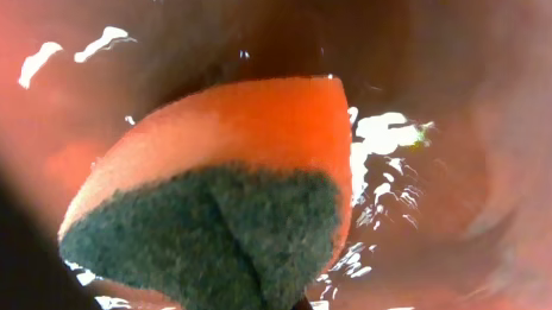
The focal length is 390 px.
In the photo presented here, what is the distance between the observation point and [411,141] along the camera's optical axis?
98 millimetres

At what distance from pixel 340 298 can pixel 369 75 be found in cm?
8.1

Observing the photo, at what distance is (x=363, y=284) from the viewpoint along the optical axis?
0.427 feet

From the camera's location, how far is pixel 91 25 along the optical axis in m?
0.083

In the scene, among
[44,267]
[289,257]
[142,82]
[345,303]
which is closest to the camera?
[289,257]

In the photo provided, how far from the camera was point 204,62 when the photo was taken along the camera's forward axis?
85 mm

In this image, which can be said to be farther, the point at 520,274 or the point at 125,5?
the point at 520,274

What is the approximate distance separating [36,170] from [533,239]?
0.147 m

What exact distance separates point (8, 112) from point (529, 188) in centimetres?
14.0

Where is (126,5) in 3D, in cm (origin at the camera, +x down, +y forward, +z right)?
(-3.2, 8.0, -3.2)

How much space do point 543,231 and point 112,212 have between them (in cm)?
12.0

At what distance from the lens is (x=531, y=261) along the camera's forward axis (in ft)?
0.414

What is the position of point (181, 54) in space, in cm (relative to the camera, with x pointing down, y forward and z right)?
(-2.3, 8.4, -2.1)

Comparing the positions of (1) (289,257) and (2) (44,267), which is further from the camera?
(2) (44,267)

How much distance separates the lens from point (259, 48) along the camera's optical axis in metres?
0.083

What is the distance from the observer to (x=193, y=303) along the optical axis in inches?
2.64

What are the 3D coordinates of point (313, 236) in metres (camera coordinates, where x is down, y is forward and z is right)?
(0.014, 0.069, 0.006)

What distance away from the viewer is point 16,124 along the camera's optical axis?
0.096 meters

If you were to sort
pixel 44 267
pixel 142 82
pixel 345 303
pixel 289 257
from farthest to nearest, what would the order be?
pixel 345 303 → pixel 44 267 → pixel 142 82 → pixel 289 257

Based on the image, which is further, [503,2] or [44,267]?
[44,267]

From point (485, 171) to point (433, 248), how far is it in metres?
0.031

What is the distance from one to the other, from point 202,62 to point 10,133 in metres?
0.058

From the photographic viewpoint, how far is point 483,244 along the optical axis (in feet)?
0.397
